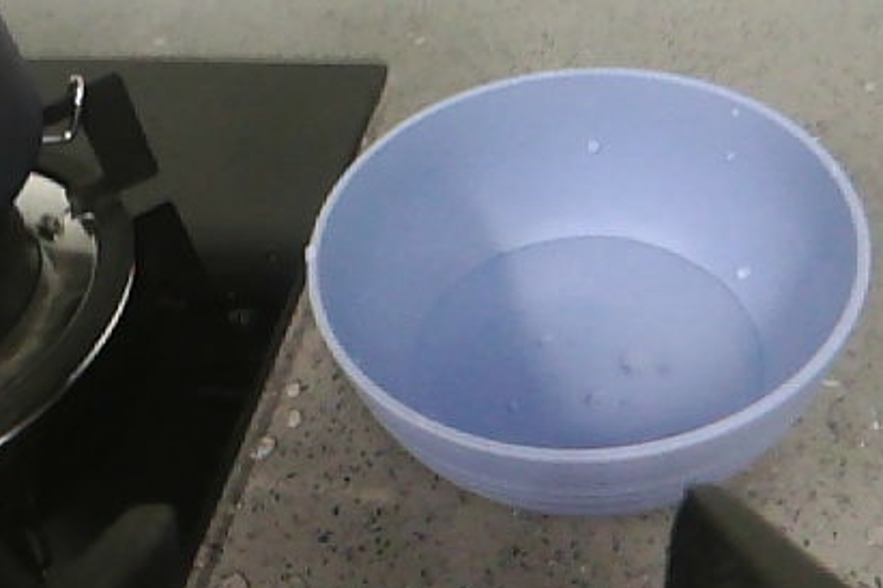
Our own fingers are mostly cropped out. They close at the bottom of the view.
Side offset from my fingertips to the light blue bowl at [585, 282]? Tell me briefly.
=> Probably 5.4 cm right.
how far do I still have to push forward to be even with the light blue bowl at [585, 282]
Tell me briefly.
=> That'd be 22.6 cm.
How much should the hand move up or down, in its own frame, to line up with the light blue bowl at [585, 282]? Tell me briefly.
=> It's 4.9 cm down in the gripper's frame.
